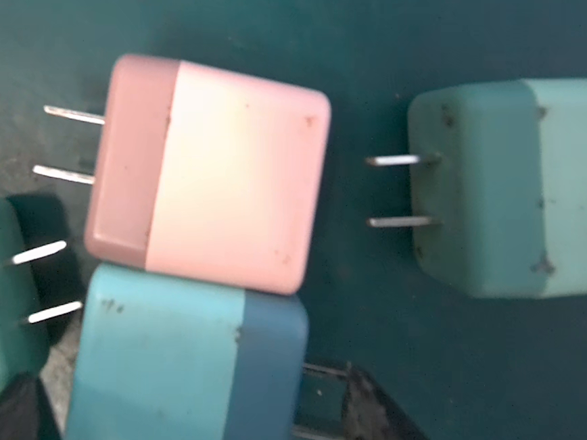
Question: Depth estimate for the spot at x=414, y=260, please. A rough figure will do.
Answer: around 13 cm

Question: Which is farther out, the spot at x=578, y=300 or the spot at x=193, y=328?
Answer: the spot at x=578, y=300

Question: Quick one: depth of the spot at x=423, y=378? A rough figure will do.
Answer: around 13 cm

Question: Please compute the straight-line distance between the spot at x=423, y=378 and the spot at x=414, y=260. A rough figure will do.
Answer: around 3 cm

